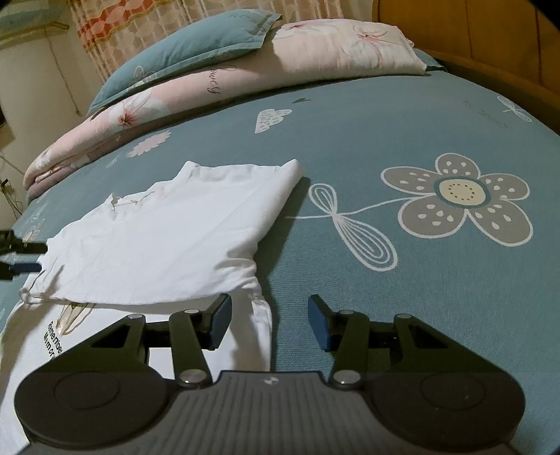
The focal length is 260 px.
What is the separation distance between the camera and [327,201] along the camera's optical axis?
23.1 cm

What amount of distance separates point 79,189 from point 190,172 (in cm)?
50.7

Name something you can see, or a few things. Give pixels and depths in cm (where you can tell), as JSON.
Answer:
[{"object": "wooden headboard", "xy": [490, 39]}, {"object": "folded pink floral quilt", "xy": [315, 53], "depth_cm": 53.8}, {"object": "teal bedsheet", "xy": [350, 140], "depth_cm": 30.9}, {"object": "white T-shirt", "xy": [165, 242], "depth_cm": 24.3}, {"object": "teal pillow", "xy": [186, 53], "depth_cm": 56.4}, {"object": "large grey flower", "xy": [459, 196], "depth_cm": 18.7}]

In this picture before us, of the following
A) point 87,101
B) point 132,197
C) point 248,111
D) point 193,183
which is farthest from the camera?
point 87,101

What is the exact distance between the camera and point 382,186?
0.227 m

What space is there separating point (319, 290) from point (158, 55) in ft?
2.702

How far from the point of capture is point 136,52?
167.5 cm

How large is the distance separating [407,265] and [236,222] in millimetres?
131

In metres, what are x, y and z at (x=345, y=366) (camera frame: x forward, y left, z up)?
(0.062, -0.020, -0.033)

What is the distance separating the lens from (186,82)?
2.005ft

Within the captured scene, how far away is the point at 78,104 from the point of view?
1809 millimetres

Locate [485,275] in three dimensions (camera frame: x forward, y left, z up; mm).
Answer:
(129, -142, -22)

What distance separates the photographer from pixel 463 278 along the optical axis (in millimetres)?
135

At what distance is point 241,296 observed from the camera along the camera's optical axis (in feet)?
0.500

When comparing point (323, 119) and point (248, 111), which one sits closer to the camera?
point (323, 119)

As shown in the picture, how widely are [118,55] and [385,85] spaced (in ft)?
8.268

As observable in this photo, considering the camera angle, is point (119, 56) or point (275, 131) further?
point (119, 56)

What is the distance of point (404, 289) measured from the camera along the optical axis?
0.147 meters
